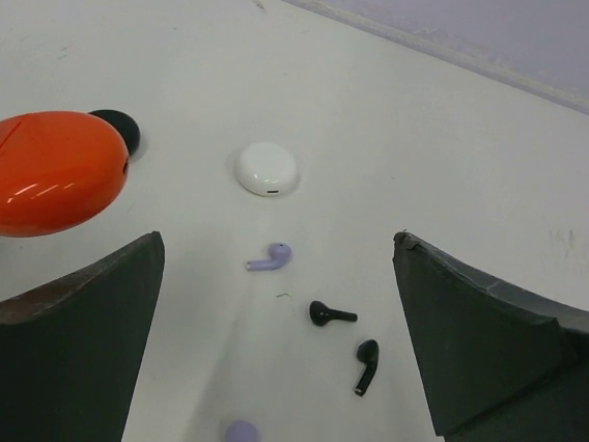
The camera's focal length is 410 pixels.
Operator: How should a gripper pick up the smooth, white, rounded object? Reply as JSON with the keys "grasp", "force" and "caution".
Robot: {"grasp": "close the jaws on opposite sides of its rim", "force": "gentle", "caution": "its smooth, curved surface may slip"}
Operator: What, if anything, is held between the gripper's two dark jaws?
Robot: Nothing is held between the jaws, which are open.
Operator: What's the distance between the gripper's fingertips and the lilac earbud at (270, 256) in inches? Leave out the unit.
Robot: 5.3
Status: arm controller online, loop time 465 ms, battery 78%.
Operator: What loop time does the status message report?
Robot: The reported loop time is 465 ms.
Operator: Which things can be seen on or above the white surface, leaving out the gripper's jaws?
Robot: There are two black earbuds, a lilac earbud, a partly visible lilac rounded object, a white rounded case, a glossy orange object and a dark rounded object behind it.
